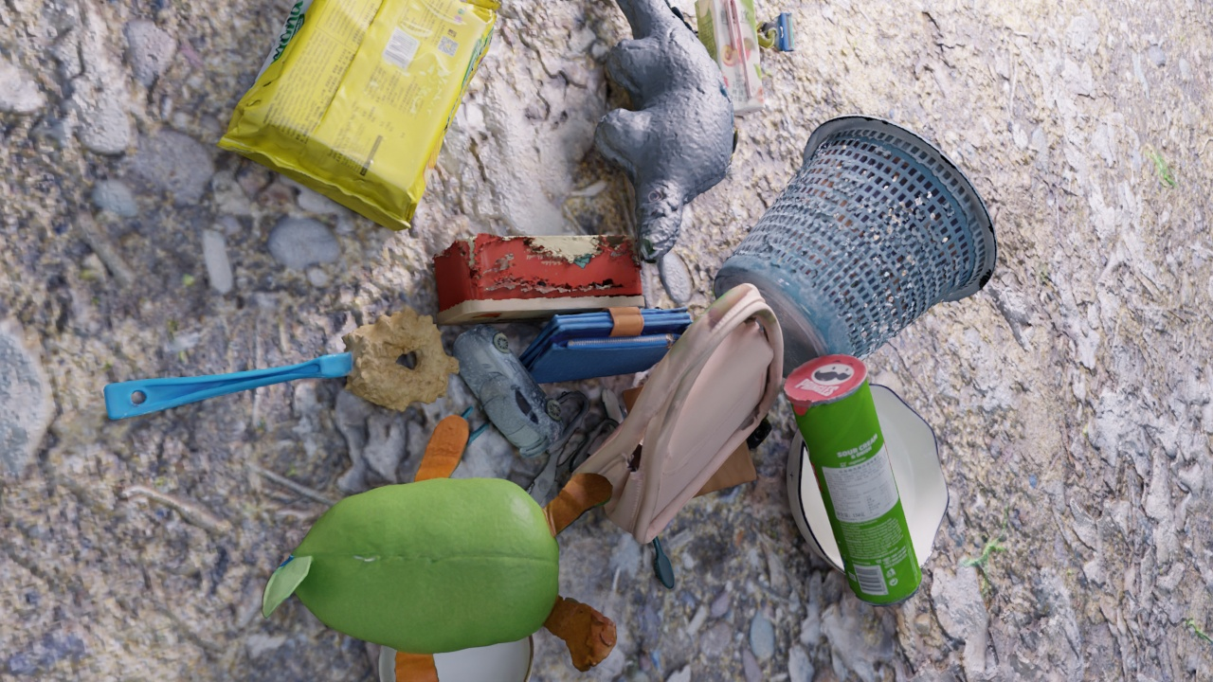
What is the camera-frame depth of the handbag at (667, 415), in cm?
67.9
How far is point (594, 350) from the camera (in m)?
0.73
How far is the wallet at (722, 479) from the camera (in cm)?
81.0
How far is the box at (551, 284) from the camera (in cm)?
74.2
